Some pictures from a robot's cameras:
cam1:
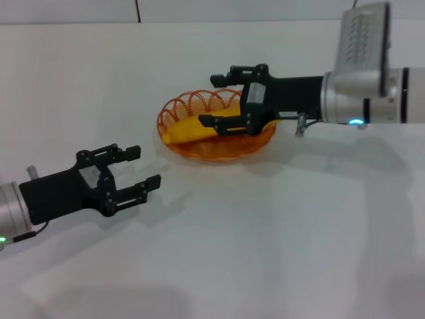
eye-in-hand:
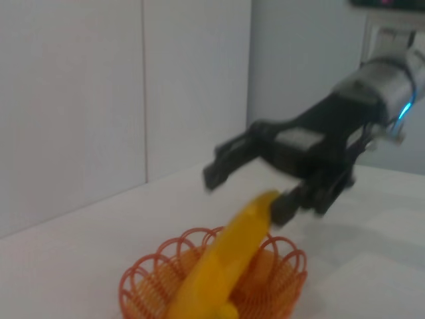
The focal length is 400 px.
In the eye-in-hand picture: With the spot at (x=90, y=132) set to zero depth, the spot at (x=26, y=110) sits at -89 mm.
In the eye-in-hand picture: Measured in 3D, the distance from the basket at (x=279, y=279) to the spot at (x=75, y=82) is 349 mm.
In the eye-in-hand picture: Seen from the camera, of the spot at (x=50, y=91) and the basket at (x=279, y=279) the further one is the spot at (x=50, y=91).
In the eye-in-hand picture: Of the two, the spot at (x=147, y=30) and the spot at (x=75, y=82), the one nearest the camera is the spot at (x=75, y=82).
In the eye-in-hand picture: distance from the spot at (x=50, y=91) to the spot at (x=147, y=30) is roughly 200 mm
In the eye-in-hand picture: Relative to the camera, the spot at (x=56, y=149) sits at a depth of 508 mm.
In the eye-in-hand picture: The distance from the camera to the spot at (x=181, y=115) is 731 mm.
